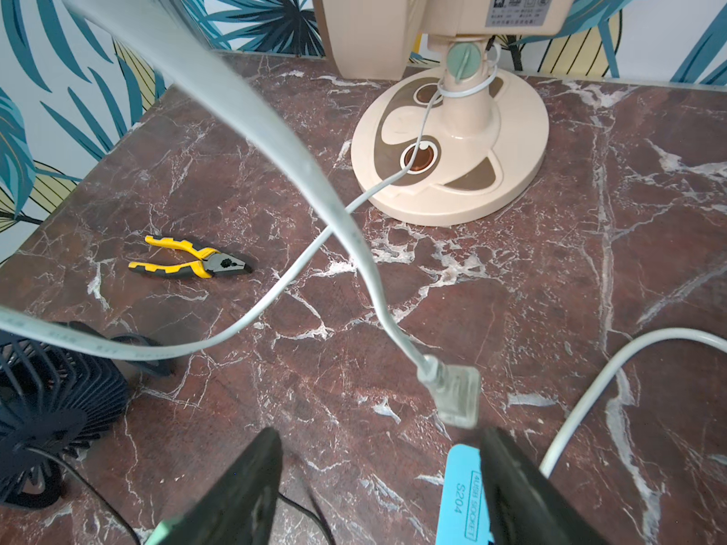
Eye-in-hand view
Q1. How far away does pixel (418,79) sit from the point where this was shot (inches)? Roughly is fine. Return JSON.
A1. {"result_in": 15}

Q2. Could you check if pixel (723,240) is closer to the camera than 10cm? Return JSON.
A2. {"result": false}

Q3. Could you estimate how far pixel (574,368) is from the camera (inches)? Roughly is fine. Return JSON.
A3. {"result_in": 9}

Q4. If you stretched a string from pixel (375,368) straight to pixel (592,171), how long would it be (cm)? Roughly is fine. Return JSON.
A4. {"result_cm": 28}

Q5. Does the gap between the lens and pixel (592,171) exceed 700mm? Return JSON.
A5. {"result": false}

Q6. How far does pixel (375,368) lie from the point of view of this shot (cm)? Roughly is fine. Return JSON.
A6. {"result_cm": 27}

